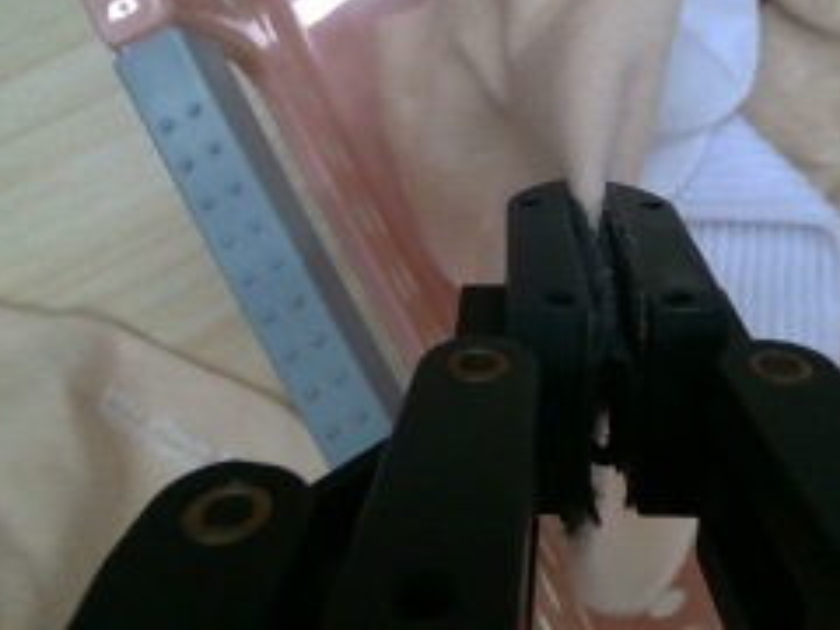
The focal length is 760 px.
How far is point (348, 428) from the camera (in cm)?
10.4
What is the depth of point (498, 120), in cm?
14.8
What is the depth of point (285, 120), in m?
0.139
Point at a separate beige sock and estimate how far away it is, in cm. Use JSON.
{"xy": [1, 456], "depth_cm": 18.0}
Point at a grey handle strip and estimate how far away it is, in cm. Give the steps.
Position in the image: (236, 243)
Endpoints: (217, 264), (306, 216)
Size in pixels = √((306 - 217)² + (264 - 216)²) = 101 px
Actual size ≈ 1.4 cm
Depth = focal length × actual size / size in pixels = 760 × 1.4 / 101 = 10.5 cm
